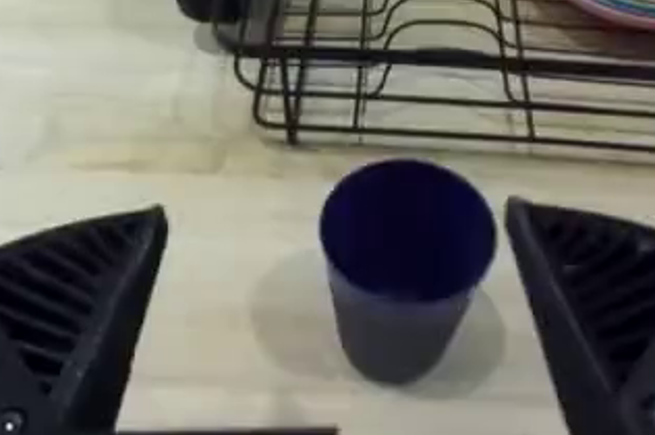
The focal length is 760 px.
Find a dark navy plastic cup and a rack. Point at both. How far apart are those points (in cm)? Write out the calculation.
Dark navy plastic cup: at (407, 216), depth ≈ 37.3 cm
Rack: at (392, 1), depth ≈ 58.2 cm
Offset across the image ≈ 14.7 cm
Depth offset = 58.2 − 37.3 = 20.9 cm
Total distance = √(offset across the image² + depth offset²) = √(14.7² + 20.9²) = 25.6 cm
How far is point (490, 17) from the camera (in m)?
0.569
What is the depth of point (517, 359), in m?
0.396
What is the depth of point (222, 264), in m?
0.432
